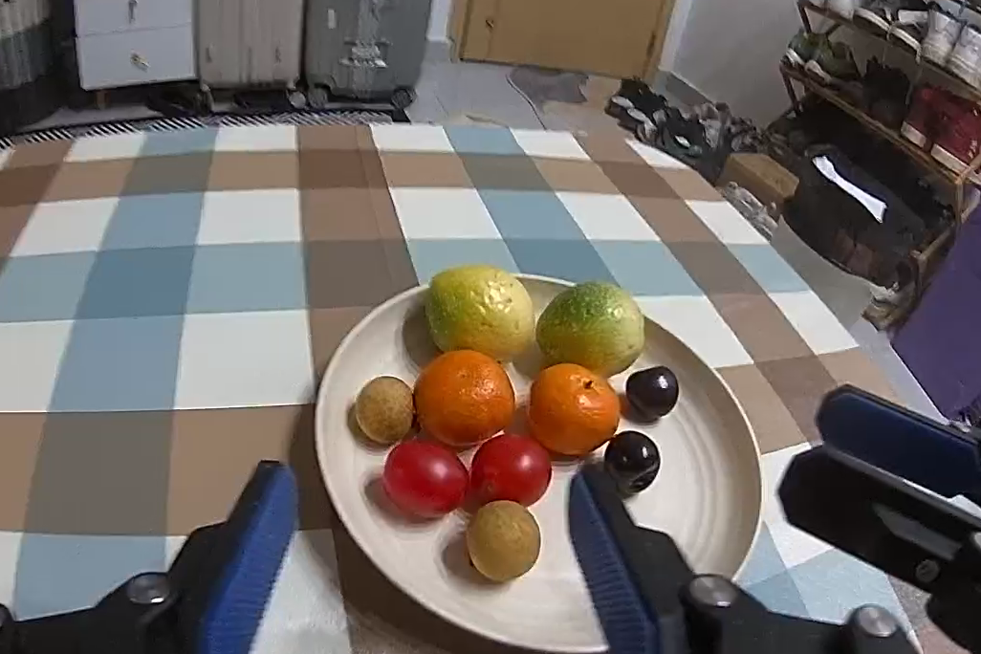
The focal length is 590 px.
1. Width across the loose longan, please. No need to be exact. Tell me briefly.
I'd say 0.03 meters.
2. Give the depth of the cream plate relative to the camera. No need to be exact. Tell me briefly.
That's 0.24 meters.
